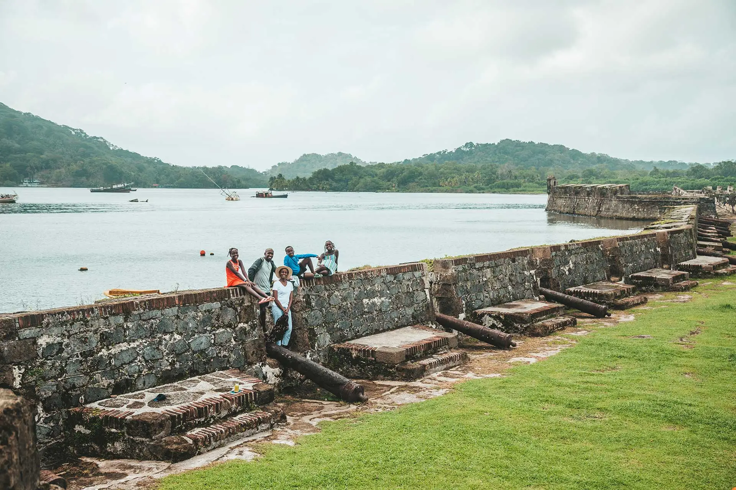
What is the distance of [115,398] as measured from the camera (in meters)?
6.55

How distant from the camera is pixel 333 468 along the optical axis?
16.9ft

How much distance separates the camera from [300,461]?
17.7ft

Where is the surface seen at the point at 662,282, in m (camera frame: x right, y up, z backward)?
(7.59, -0.96, -15.60)

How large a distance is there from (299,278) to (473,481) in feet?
15.2

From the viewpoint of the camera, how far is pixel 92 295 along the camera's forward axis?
105 feet

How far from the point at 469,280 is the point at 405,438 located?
640 cm

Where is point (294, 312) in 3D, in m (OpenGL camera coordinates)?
(-1.05, -0.98, -8.70)

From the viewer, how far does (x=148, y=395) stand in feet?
21.7

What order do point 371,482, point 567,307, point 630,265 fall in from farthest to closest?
point 630,265, point 567,307, point 371,482

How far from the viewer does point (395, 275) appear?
10.5 m

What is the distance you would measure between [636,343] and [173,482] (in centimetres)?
742

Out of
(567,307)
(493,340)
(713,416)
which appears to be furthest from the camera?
(567,307)

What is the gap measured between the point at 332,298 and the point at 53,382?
4.11 m

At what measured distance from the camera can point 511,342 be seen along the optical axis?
10367 mm

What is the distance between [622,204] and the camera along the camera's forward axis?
70375 millimetres

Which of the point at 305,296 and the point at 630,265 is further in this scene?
the point at 630,265

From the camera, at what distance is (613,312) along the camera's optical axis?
1329 centimetres

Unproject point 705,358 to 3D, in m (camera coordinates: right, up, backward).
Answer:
(4.73, -1.60, -8.48)

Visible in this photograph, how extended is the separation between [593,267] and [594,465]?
37.2ft

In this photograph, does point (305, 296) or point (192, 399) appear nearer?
point (192, 399)

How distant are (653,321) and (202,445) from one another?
920cm
